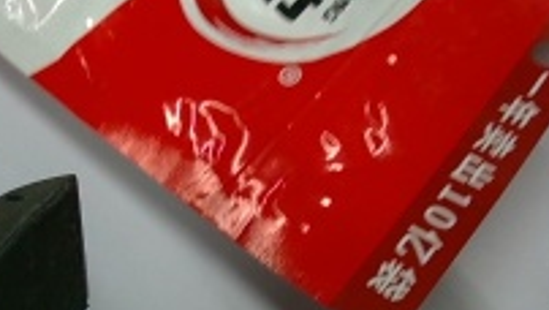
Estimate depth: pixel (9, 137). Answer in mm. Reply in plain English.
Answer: Measured from the camera, pixel (9, 137) is 149 mm away.
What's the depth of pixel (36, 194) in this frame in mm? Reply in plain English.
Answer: The camera depth at pixel (36, 194) is 87 mm.
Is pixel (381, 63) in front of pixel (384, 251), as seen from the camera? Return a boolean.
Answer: false
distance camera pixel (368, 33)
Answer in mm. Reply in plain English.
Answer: The photo places pixel (368, 33) at a depth of 144 mm.
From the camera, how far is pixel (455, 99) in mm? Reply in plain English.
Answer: Seen from the camera, pixel (455, 99) lies at a depth of 131 mm.
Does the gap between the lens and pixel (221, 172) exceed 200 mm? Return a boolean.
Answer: false
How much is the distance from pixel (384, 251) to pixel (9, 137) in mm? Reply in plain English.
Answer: Straight-line distance, pixel (384, 251) to pixel (9, 137): 98 mm.
